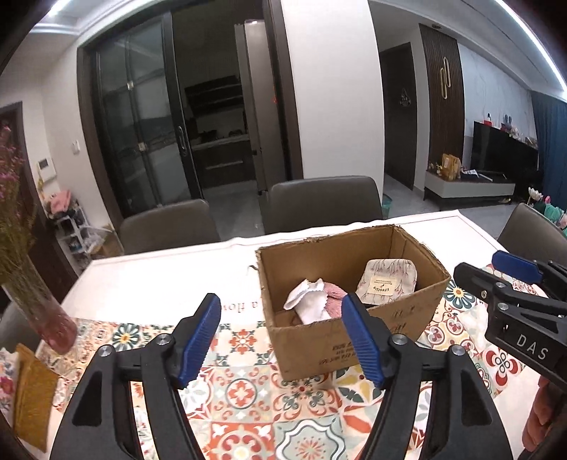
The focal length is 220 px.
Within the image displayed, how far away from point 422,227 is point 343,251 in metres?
0.41

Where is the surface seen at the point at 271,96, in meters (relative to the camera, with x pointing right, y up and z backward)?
(-0.060, 0.967, -1.224)

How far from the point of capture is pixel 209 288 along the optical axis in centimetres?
47.1

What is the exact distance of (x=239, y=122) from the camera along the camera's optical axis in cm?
305.5

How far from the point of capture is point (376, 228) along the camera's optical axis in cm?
32.5

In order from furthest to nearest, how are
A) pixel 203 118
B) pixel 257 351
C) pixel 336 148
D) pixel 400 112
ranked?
pixel 203 118 → pixel 400 112 → pixel 336 148 → pixel 257 351

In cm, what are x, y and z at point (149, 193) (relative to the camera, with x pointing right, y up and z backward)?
(-102.6, 37.0, -145.5)

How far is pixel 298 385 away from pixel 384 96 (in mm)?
3812

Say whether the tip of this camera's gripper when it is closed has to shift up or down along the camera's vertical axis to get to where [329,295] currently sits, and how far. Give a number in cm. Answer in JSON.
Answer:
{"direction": "down", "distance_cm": 4.8}

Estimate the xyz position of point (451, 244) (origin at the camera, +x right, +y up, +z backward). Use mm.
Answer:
(482, -10, -479)

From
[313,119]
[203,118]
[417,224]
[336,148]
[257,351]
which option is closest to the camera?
[257,351]

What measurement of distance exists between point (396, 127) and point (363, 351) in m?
3.50

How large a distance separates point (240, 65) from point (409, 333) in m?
1.69

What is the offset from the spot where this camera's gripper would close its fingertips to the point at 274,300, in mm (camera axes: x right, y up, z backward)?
(-11, -69, -238)

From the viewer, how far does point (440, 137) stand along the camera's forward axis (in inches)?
73.76

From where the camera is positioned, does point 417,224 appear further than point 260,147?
No

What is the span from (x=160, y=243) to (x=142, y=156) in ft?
3.55

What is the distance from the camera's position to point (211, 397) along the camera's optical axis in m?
0.26

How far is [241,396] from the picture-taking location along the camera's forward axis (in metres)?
0.26

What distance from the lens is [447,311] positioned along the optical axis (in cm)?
31.9

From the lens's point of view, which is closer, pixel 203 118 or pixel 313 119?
pixel 313 119

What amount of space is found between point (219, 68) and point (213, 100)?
1.778ft

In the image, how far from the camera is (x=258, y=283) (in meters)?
0.47

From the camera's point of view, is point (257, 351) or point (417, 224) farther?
point (417, 224)

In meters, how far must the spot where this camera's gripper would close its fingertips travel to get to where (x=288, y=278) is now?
0.22

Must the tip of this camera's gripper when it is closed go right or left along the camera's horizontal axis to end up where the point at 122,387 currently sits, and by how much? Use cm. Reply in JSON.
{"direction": "left", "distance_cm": 6.3}

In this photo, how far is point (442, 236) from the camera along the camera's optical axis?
1.692ft
